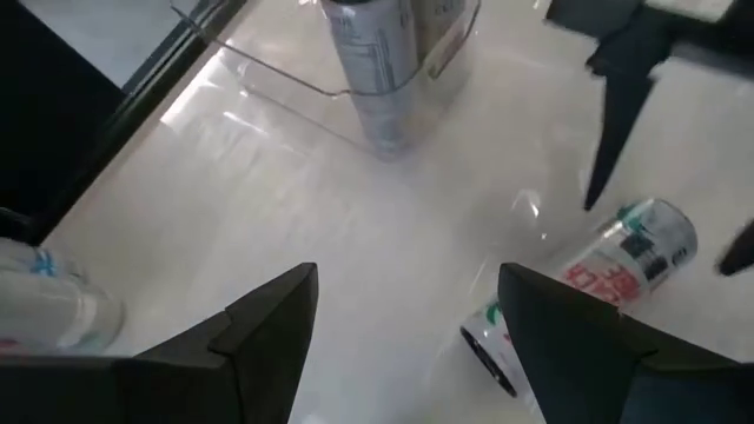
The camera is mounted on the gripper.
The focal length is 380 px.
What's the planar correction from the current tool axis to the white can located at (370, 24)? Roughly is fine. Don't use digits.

Left by one inch, then up by three inches

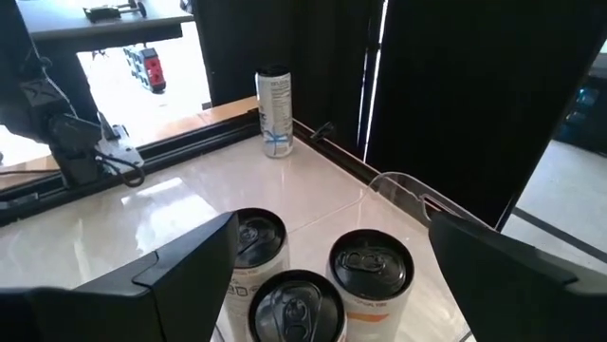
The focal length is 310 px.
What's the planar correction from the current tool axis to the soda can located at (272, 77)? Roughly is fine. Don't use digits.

Left by three inches, then up by one inch

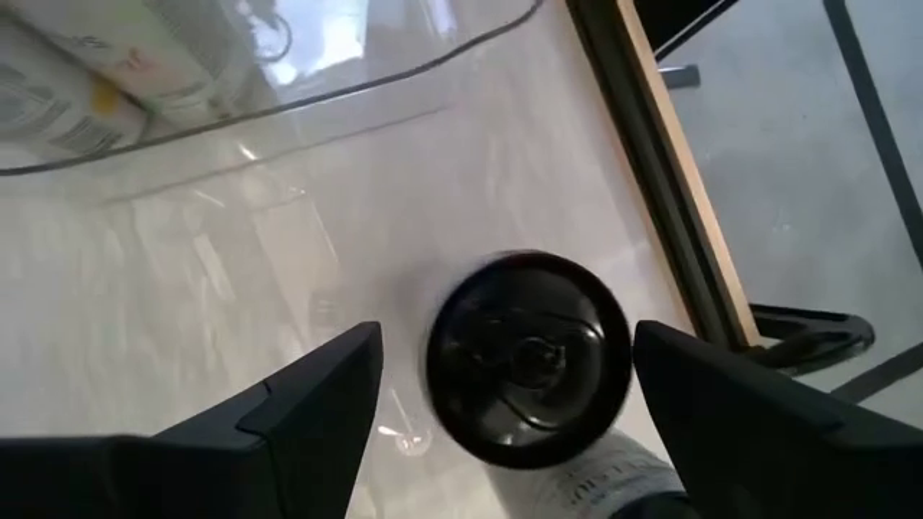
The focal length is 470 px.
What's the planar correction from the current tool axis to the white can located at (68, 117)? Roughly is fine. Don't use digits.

Left by seven inches, then up by two inches

